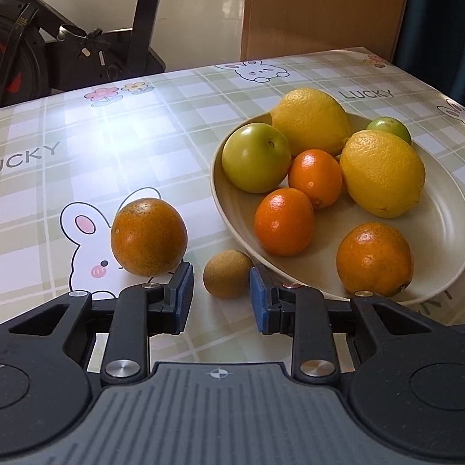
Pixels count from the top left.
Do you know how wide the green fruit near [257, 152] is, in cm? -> Probably around 4.4 cm.
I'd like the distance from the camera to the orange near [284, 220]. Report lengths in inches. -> 6.9 in or so.
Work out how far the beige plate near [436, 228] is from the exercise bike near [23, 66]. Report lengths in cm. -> About 114.6 cm, straight-line.
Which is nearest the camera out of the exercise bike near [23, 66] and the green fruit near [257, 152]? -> The green fruit is closer to the camera.
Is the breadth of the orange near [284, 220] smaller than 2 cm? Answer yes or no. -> No
